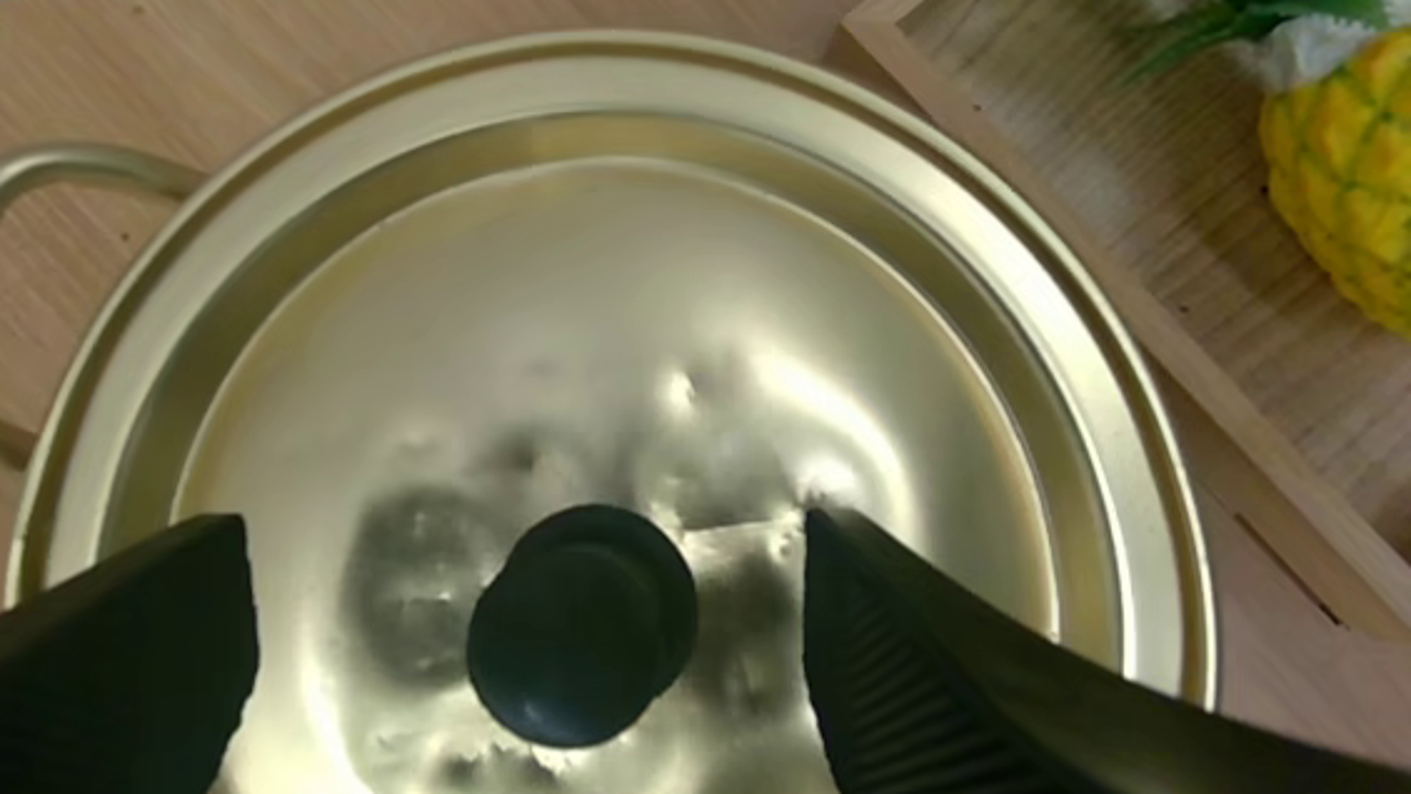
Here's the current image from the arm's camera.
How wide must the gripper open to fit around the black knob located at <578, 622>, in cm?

2

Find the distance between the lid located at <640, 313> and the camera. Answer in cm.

15

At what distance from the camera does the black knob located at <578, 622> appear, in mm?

112

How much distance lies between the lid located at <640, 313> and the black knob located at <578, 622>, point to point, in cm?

5

